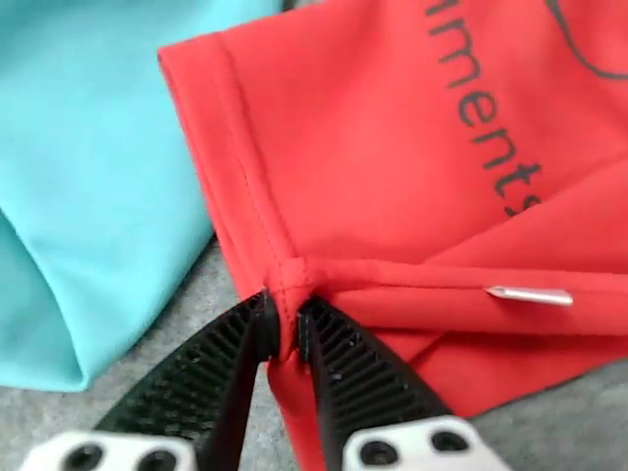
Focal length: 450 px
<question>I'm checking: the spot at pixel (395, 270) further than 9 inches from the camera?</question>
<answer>nope</answer>
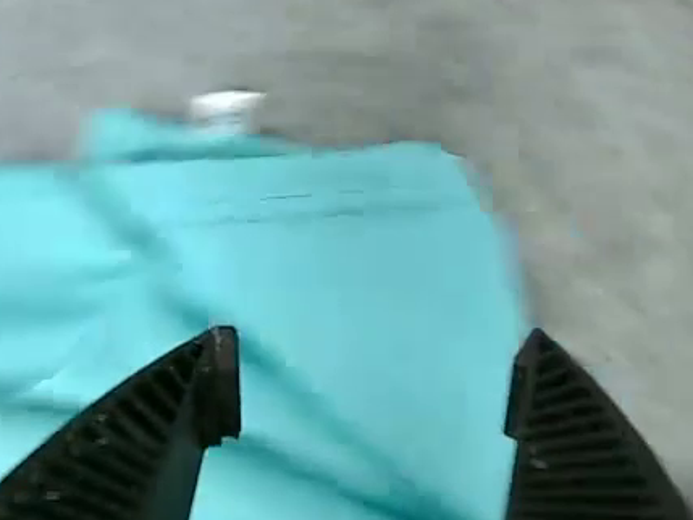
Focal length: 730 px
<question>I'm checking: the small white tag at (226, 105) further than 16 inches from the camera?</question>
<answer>nope</answer>
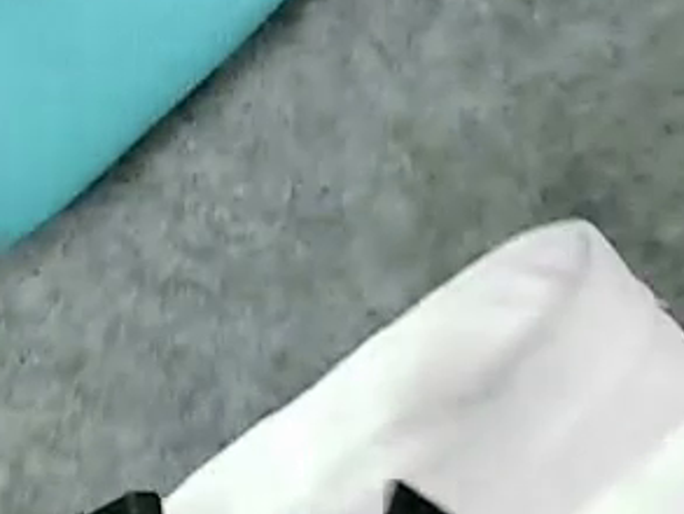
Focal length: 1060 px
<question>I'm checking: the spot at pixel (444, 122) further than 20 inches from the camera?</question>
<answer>nope</answer>
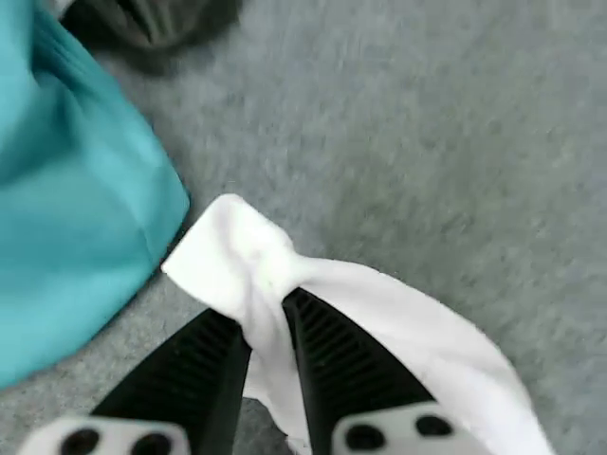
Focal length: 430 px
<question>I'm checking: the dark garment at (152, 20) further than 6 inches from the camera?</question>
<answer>yep</answer>
